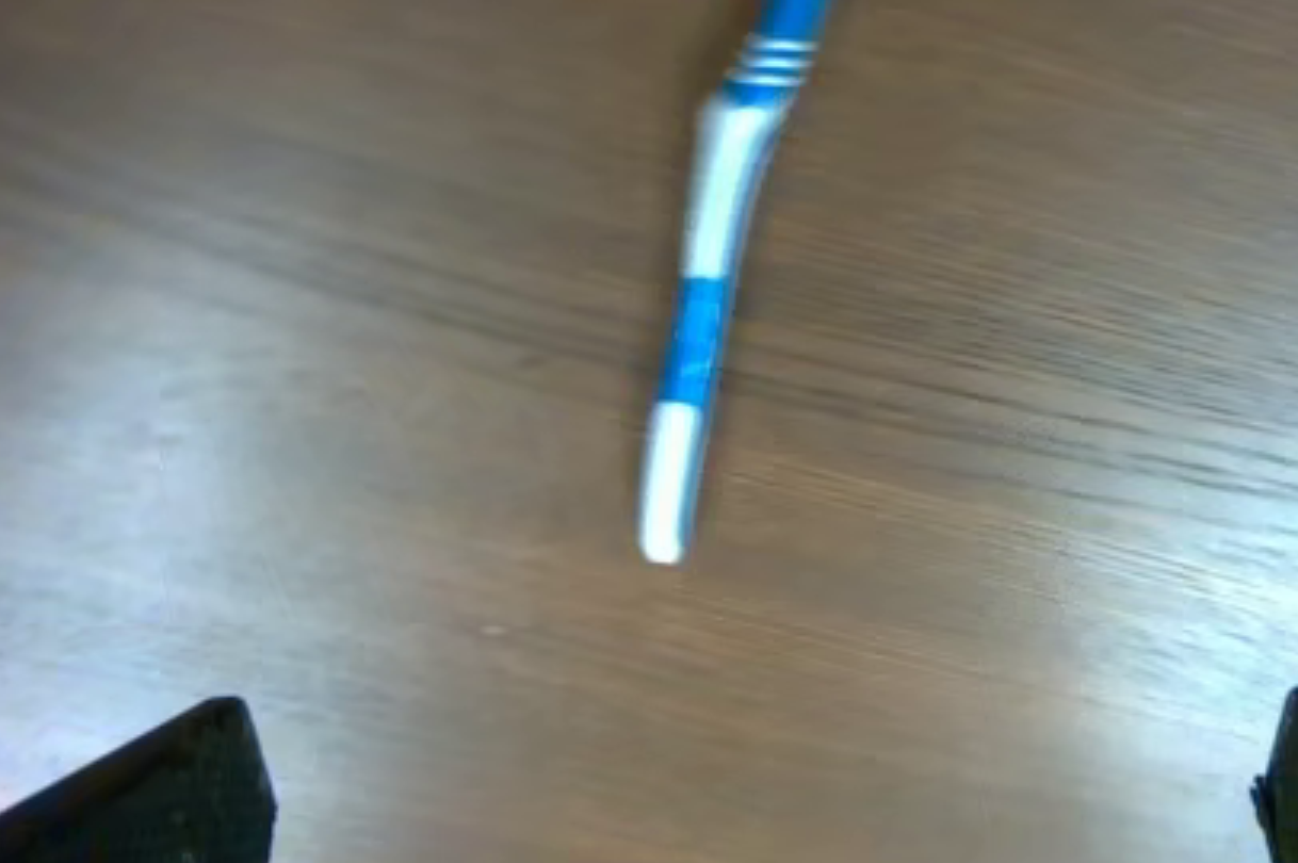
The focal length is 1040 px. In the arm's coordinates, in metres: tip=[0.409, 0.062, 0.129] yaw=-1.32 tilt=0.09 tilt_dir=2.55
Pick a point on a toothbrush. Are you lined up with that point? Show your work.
Toothbrush: at (756, 94)
Going straight down, the gripper lands at: (821, 219)
Error right in the image ≈ -0.013 m
Error up in the image ≈ 0.026 m
Image right, in the arm's axes = (cos(yaw), sin(yaw)) = (cos(-1.32), sin(-1.32)) = (0.248, -0.969)
Image up, in the arm's axes = (-sin(yaw), cos(yaw)) = (0.969, 0.248)
Move = error right × image right + error up × image up = -0.013 × (0.248, -0.969) + 0.026 × (0.969, 0.248) = (0.022, 0.019) m
New position = tip + move = (0.409, 0.062) + (0.022, 0.019) = (0.431, 0.081) m
Length of the move = √(0.022² + 0.019²) = 0.029 m
Lined up (within 0.02 m)? 0.029 ≥ 0.02, so no
